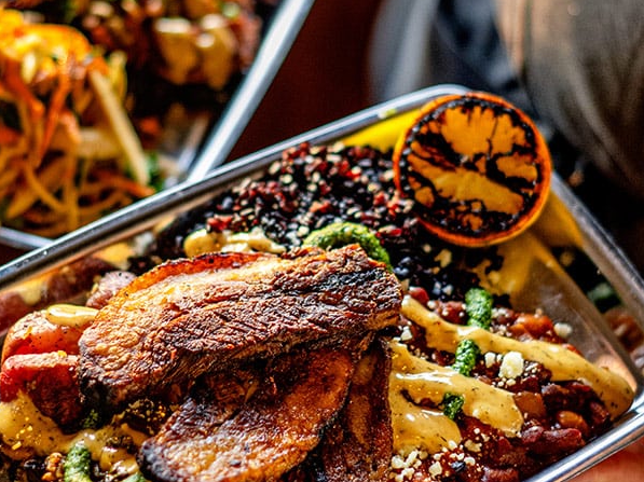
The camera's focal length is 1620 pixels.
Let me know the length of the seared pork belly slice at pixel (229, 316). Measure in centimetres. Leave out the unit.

12.0

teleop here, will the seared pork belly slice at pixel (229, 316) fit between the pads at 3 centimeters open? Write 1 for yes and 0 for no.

0

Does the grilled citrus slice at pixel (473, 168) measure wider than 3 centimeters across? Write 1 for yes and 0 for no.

1

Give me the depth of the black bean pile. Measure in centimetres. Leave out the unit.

67.2

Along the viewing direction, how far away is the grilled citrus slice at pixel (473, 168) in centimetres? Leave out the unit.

67.6

